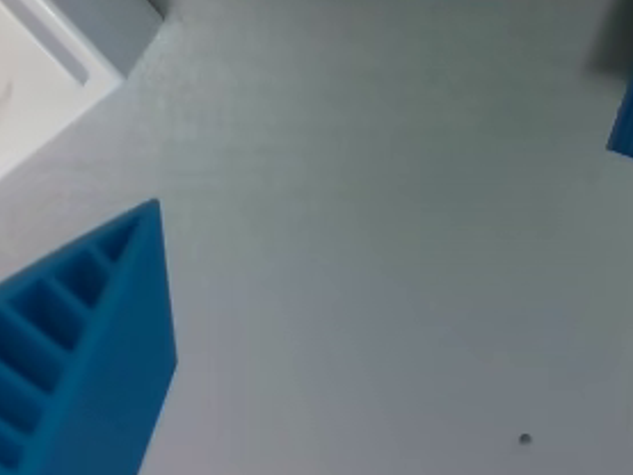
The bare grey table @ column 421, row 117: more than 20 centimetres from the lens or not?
Yes
